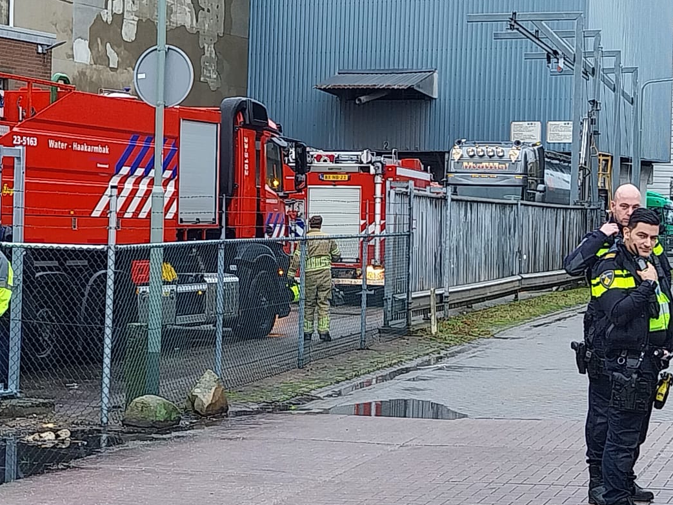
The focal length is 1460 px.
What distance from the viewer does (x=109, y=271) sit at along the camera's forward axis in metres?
12.0

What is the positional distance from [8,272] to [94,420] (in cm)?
147

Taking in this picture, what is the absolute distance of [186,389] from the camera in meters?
13.8

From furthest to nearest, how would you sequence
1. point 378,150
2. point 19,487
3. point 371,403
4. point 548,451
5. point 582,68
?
1. point 378,150
2. point 582,68
3. point 371,403
4. point 548,451
5. point 19,487

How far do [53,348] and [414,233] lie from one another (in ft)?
24.7

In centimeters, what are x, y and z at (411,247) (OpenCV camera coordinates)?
(106, -8, 2099)

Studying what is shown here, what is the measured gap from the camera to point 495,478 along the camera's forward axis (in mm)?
10122

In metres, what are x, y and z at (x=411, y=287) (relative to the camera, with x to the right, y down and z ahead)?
(1.07, 0.50, 21.23)

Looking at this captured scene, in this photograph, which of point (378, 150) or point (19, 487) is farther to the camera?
point (378, 150)

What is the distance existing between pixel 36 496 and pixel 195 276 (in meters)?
5.61

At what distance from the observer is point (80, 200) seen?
1609 centimetres

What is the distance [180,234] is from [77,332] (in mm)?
3261

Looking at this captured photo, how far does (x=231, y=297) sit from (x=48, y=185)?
91.3 inches

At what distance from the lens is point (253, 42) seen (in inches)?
1930

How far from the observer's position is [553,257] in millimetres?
33770

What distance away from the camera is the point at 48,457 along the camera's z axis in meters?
10.8

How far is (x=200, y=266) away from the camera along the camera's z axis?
15469 millimetres

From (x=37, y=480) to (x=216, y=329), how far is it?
4.69m

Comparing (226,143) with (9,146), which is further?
(226,143)

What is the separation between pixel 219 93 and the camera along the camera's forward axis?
4758 centimetres

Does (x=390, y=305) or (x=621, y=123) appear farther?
(x=621, y=123)

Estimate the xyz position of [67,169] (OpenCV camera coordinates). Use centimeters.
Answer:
(-292, -90, 1573)

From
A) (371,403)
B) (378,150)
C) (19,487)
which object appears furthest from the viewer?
(378,150)
